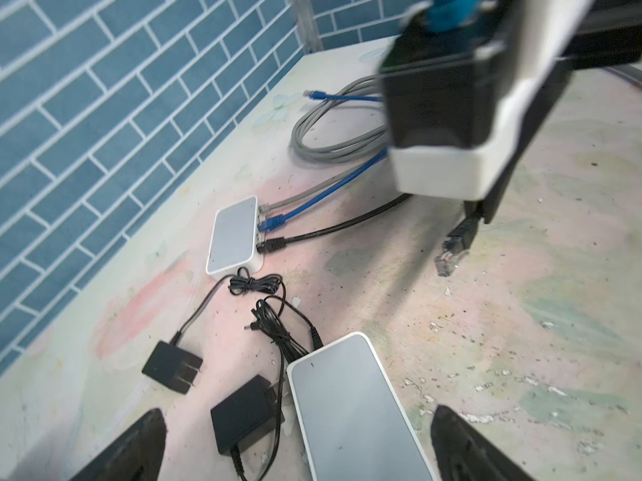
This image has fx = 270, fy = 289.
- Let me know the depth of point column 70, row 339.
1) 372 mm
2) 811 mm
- 1
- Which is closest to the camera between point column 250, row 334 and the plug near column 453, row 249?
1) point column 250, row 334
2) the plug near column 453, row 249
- 2
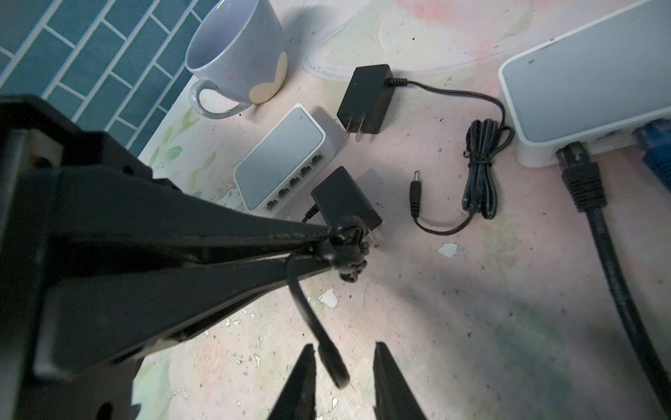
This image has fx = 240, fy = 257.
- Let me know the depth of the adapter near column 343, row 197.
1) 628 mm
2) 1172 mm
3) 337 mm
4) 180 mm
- 4
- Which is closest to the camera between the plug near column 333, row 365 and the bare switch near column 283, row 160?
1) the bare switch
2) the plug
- 2
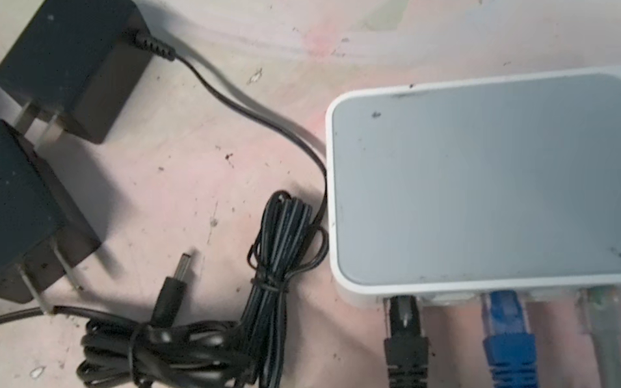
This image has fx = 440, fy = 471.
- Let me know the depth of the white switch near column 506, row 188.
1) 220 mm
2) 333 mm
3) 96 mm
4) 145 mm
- 4
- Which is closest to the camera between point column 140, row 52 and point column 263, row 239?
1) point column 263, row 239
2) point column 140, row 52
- 1
